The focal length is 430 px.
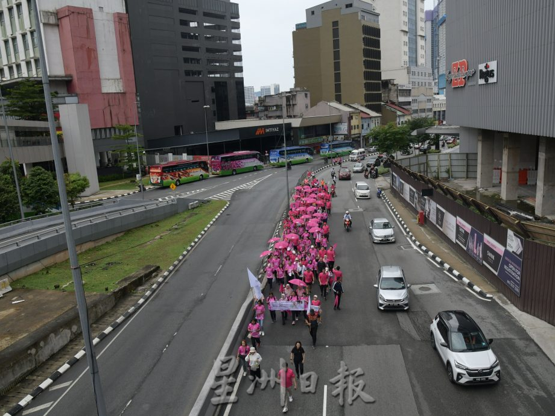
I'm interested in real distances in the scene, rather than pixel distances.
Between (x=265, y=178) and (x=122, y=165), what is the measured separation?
75.1 ft

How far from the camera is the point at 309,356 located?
15175mm

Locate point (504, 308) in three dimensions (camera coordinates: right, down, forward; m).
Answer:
(9.29, 4.14, 17.52)

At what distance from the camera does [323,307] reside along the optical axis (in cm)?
1916

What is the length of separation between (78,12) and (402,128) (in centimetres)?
5331

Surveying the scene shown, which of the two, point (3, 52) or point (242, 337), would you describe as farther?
point (3, 52)

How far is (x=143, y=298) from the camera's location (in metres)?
22.0

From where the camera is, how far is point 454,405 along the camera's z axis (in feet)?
39.0

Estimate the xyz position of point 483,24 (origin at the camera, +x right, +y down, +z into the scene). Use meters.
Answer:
(16.28, -14.51, 33.80)

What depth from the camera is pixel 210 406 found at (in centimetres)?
1274

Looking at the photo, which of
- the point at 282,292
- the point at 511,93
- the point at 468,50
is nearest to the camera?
the point at 282,292

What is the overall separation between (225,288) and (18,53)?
71.4m

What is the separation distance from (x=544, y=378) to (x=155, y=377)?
12.3 meters

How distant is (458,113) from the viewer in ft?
133

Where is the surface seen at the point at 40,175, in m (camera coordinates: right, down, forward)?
(-20.96, -2.90, 38.59)

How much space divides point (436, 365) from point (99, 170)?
66.8 m

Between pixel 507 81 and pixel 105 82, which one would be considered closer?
pixel 507 81

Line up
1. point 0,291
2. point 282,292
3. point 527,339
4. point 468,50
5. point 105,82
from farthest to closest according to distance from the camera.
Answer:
point 105,82, point 468,50, point 0,291, point 282,292, point 527,339

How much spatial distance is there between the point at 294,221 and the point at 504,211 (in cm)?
1291

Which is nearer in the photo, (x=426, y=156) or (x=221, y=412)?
(x=221, y=412)

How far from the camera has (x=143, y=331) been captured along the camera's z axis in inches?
728

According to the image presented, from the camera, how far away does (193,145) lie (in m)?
78.1

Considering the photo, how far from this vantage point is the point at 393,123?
66770mm
